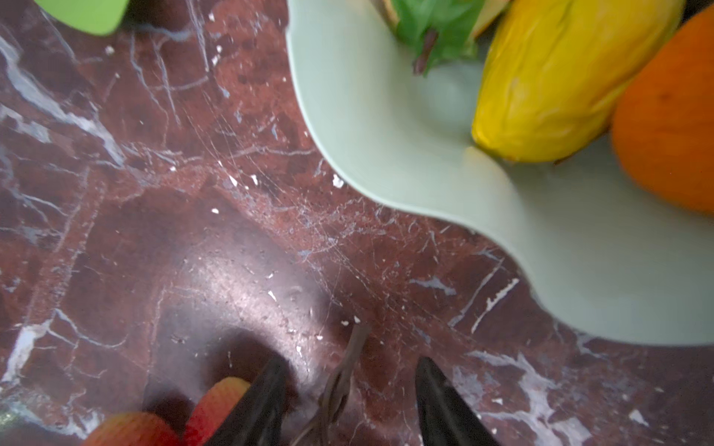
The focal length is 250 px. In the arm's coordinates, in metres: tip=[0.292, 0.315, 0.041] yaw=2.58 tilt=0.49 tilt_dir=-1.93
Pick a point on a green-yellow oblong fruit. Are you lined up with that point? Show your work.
Green-yellow oblong fruit: pixel (569, 51)
Where the gripper would land: (351, 333)
Offset right in the picture ≈ 0.068 m
Offset up in the picture ≈ 0.097 m
Picture right, in the arm's axes = (cos(yaw), sin(yaw)) = (cos(2.58), sin(2.58)) = (-0.846, 0.533)
Picture up, in the arm's axes = (-sin(yaw), cos(yaw)) = (-0.533, -0.846)
Move = offset right × picture right + offset up × picture up = 0.068 × (-0.846, 0.533) + 0.097 × (-0.533, -0.846) = (-0.109, -0.046) m
Target = tip + move = (0.292, 0.315) + (-0.109, -0.046) = (0.183, 0.269) m
Distance to move = √((-0.109)² + (-0.046)²) = 0.118 m
Lined up (within 0.02 m)? 0.118 ≥ 0.02, so no
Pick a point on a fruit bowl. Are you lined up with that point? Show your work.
Fruit bowl: pixel (613, 254)
Where the gripper would land: (351, 333)
Offset right in the picture ≈ 0.079 m
Offset up in the picture ≈ 0.041 m
Picture right, in the arm's axes = (cos(yaw), sin(yaw)) = (cos(2.58), sin(2.58)) = (-0.846, 0.533)
Picture up, in the arm's axes = (-sin(yaw), cos(yaw)) = (-0.533, -0.846)
Move = offset right × picture right + offset up × picture up = 0.079 × (-0.846, 0.533) + 0.041 × (-0.533, -0.846) = (-0.089, 0.007) m
Target = tip + move = (0.292, 0.315) + (-0.089, 0.007) = (0.203, 0.322) m
Distance to move = √((-0.089)² + 0.007²) = 0.089 m
Lined up (within 0.02 m)? 0.089 ≥ 0.02, so no
